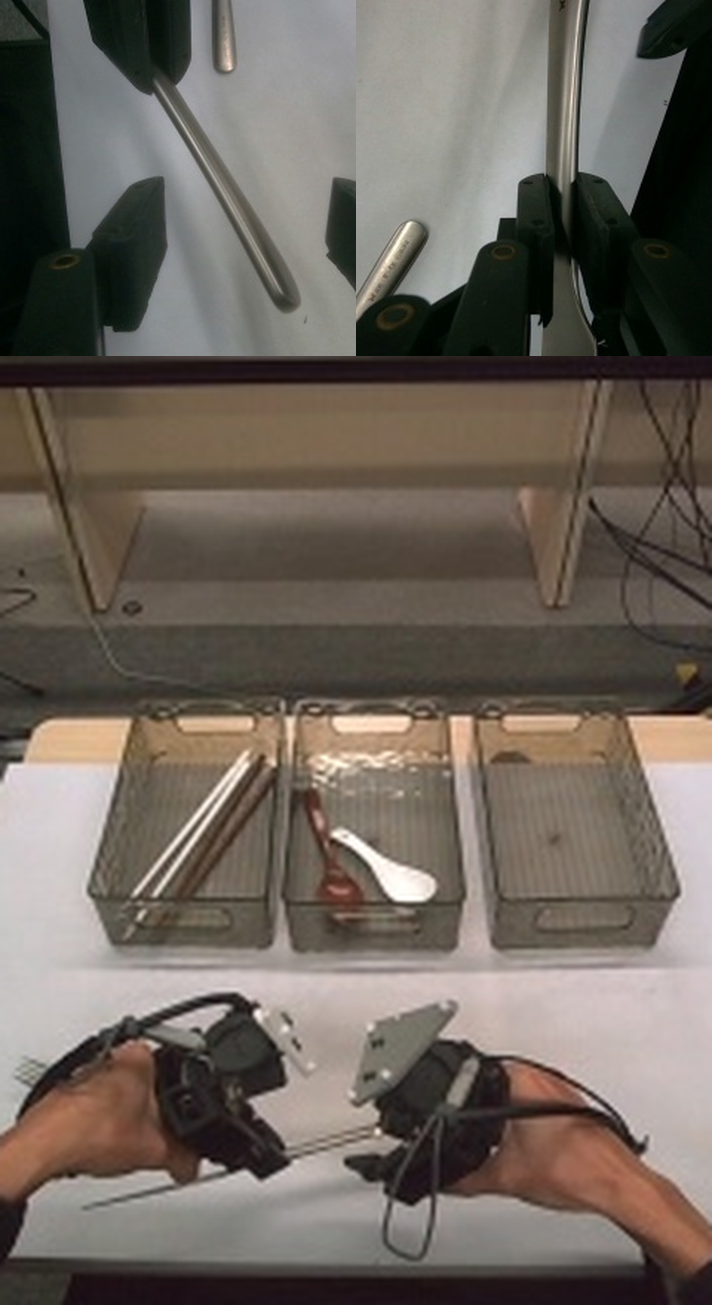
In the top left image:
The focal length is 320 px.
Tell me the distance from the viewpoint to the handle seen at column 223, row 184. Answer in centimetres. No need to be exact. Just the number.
11
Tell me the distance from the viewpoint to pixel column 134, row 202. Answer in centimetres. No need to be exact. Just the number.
9
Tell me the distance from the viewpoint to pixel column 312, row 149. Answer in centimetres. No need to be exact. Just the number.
17
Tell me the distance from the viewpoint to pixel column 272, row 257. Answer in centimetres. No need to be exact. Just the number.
10
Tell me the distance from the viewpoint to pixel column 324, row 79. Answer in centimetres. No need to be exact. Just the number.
18
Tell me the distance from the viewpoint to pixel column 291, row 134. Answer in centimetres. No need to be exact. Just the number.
17
